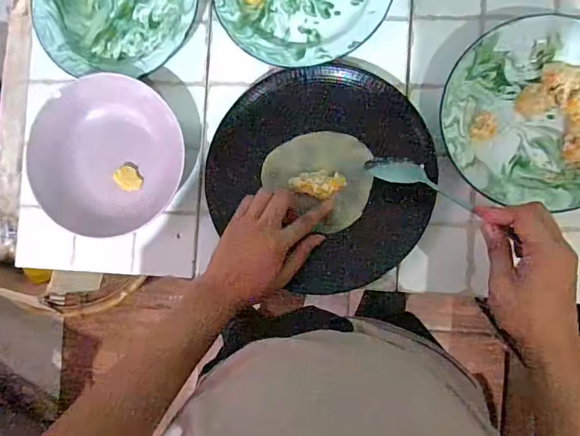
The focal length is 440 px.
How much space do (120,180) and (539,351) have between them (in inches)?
19.26

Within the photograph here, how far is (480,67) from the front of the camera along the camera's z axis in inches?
20.69

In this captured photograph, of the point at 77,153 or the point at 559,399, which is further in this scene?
the point at 77,153

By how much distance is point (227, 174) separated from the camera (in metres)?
0.544

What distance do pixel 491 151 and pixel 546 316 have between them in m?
0.211

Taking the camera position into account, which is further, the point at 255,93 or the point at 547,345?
the point at 255,93

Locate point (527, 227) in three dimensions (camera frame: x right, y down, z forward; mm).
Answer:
(215, 9, 408)

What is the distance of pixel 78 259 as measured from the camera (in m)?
0.578

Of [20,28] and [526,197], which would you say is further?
[20,28]

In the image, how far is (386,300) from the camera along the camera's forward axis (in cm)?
52.1

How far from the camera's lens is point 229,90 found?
0.573 meters

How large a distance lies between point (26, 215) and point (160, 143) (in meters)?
0.208

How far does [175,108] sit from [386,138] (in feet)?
0.879

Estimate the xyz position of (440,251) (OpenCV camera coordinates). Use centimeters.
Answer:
(17.7, 4.1, 52.7)

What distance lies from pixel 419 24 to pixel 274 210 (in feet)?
0.952

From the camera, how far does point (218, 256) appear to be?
1.650 feet

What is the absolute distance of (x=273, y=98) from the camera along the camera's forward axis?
0.541 m

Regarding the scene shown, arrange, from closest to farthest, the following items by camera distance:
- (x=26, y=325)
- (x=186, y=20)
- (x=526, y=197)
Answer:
(x=526, y=197) < (x=186, y=20) < (x=26, y=325)

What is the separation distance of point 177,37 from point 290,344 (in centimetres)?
39.8

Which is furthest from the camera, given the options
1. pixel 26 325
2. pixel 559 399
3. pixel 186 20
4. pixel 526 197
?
pixel 26 325

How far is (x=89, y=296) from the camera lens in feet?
3.378

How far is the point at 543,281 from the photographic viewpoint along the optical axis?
40.1cm

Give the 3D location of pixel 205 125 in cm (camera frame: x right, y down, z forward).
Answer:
(-10.8, -11.7, 57.2)
